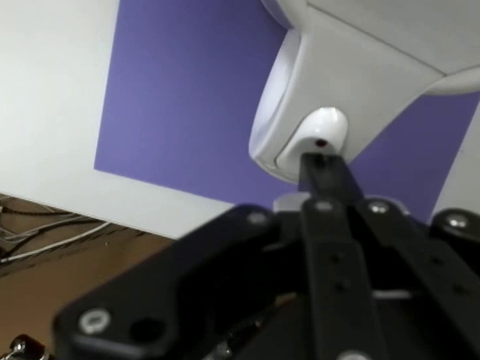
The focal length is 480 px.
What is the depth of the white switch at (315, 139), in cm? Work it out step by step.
Actual span ≈ 3.2 cm
Opposite edges: (275, 164), (347, 120)
Span in pixels = sqrt((347 - 275)^2 + (164 - 120)^2) = 84 px
Depth = focal length * actual span / span in pixels = 480 * 3.2 / 84 = 18.3 cm
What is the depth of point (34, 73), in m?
0.347
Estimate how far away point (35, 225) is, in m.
1.206
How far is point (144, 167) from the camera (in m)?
0.365
